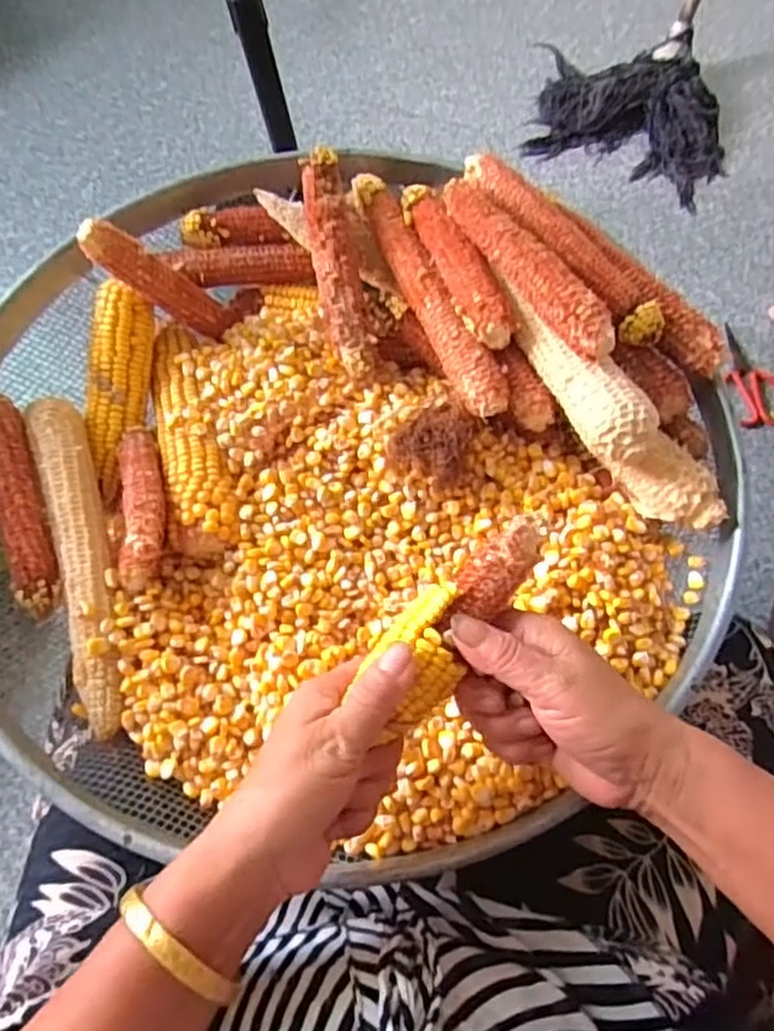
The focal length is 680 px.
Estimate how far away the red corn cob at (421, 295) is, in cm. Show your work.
Edges: (355, 178), (499, 415)
Actual span ≈ 19.7 cm
Span in pixels = √((499 − 355)² + (415 − 178)²) = 277 px
Distance from the camera = focal length × actual span / span in pixels = 680 × 19.7 / 277 = 48.4 cm
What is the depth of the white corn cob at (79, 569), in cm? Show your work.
Edges: (51, 398), (114, 736)
Actual span ≈ 22.1 cm
Span in pixels = √((114 − 51)² + (736 − 398)²) = 344 px
Distance from the camera = focal length × actual span / span in pixels = 680 × 22.1 / 344 = 43.7 cm
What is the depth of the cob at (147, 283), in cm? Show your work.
Edges: (80, 226), (226, 329)
Actual span ≈ 12.9 cm
Span in pixels = √((226 − 80)² + (329 − 226)²) = 179 px
Distance from the camera = focal length × actual span / span in pixels = 680 × 12.9 / 179 = 49.0 cm
